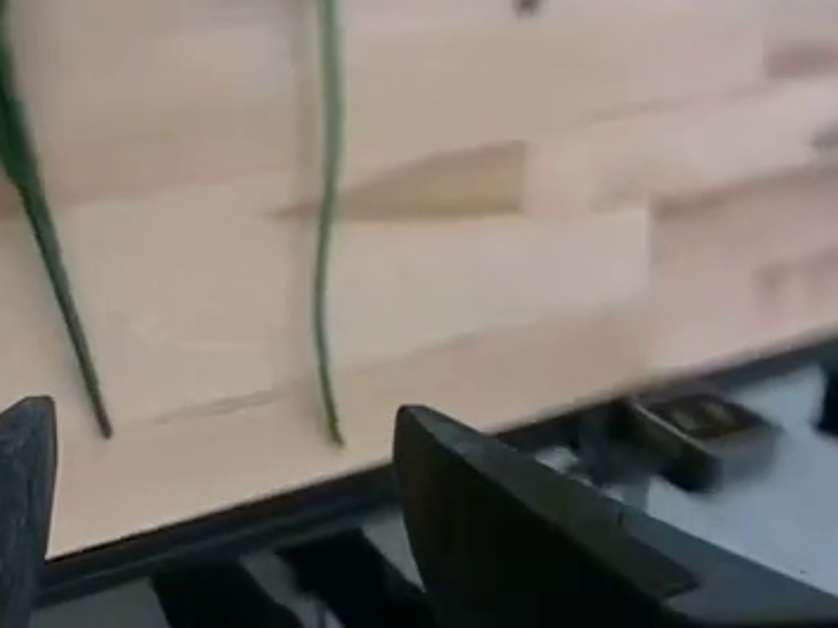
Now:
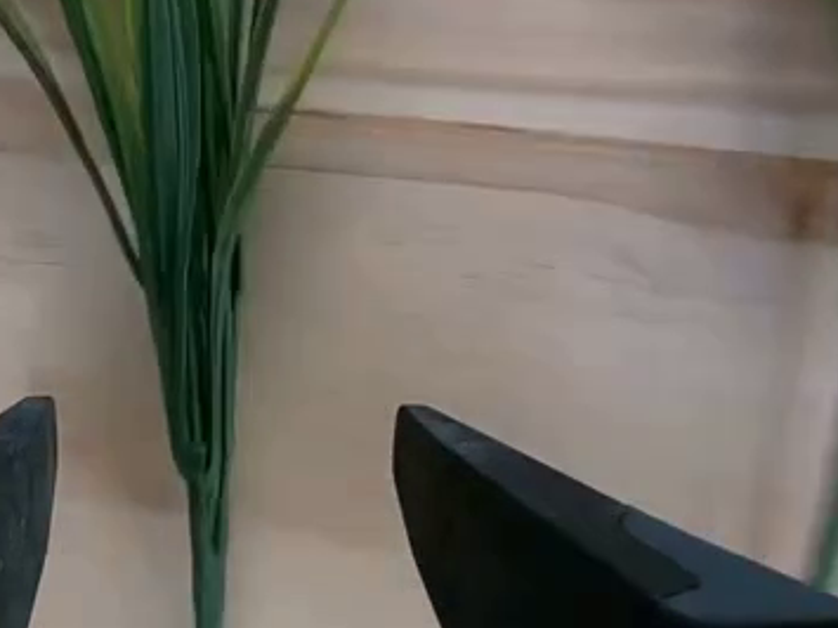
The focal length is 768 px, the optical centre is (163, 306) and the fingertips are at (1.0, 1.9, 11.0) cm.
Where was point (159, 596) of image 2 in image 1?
[16, 270]
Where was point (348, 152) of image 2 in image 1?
out of view
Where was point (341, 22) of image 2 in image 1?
out of view
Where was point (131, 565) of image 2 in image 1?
out of view
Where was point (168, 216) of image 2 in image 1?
out of view
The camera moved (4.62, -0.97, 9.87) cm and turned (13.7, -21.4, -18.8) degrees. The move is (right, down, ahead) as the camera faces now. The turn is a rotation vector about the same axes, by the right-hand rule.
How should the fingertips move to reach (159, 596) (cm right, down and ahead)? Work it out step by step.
Match in image 1: (16, 270)
Lens distortion: small
With the camera's turn undone = (16, 270) rotated by (-13.7, 21.4, 18.8) degrees = (291, 456)
Disparity in y = 456 − 596 = -140 px
Pixels from centre = 456 − 306 = 150 px
Depth = (focal length × move down − pixels from centre × move ahead) ÷ disparity = (768 × (-0.97) − 150 × 9.87) ÷ (-140) = (-744.96 − 1480.5) ÷ (-140) = -2225.46 ÷ (-140) = 15.9 cm
Right of the camera = (x − centre x) × depth ÷ focal length = (159 − 163) × 15.9 ÷ 768 = -0.1 cm
Down from the camera = (y − centre y) × depth ÷ focal length = (596 − 306) × 15.9 ÷ 768 = 6.0 cm
Offset = (right, down, depth) − fingertips = (-0.1, 6.0, 15.9) − (1.0, 1.9, 11.0) = (-1.1, 4.1, 4.9) cm
Would the fingertips close on that exact spot? no
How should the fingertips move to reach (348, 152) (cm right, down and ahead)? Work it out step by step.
Match in image 1: out of view, so can't triangulate
Estimated depth ≈ 15.2 cm
Right of the camera = (x − centre x) × depth ÷ focal length = (348 − 163) × 15.2 ÷ 768 = 3.7 cm
Down from the camera = (y − centre y) × depth ÷ focal length = (152 − 306) × 15.2 ÷ 768 = -3.0 cm
Offset = (right, down, depth) − fingertips = (3.7, -3.0, 15.2) − (1.0, 1.9, 11.0) = (2.7, -4.9, 4.2) cm
Would the fingertips close on that exact spot? no
